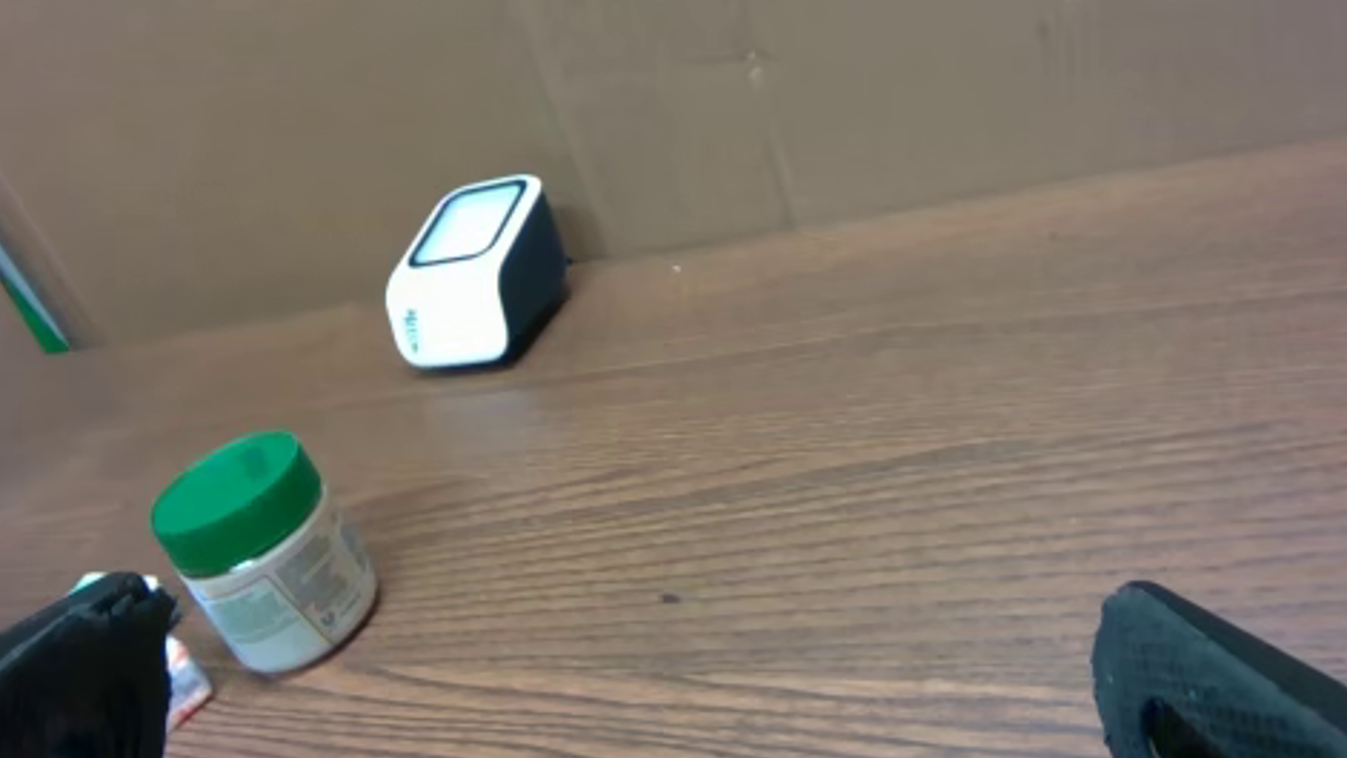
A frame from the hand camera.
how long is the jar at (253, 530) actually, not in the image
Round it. In the real world, the longest dimension of the jar at (253, 530) is about 10 cm.
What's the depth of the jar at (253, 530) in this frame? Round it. The depth of the jar at (253, 530) is 37 cm.
